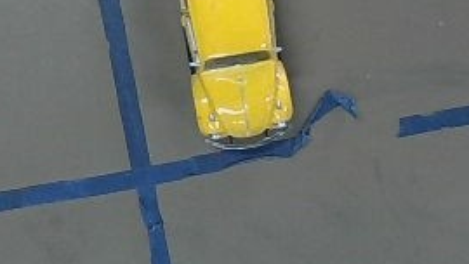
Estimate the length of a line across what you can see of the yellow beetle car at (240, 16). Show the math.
Real size ~ 4.2 cm
Edges: (183, 26), (272, 11)
Size in pixels = sqrt((272 - 183)**2 + (26 - 11)**2) = 90 px
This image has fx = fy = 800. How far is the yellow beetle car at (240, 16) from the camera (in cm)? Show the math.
Distance from the camera = focal length * real size / size in pixels = 800 * 4.2 / 90 = 37.3 cm
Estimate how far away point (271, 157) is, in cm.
41.9
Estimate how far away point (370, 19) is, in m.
0.417
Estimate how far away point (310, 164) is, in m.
0.421
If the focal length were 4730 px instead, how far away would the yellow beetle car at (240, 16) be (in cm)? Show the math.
Distance from the camera = focal length * real size / size in pixels = 4730 * 4.2 / 90 = 220.7 cm
